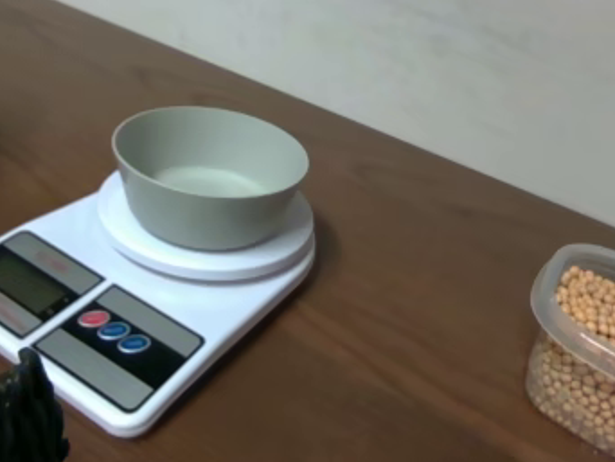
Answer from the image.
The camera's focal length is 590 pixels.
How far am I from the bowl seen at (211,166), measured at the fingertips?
Approximately 13.3 inches.
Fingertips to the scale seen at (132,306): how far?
Approximately 10.0 inches.
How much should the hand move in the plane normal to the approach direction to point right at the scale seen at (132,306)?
4.5 inches to the left and 4.5 inches down.
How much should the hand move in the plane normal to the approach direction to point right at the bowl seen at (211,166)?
3.6 inches to the left and 3.1 inches down.
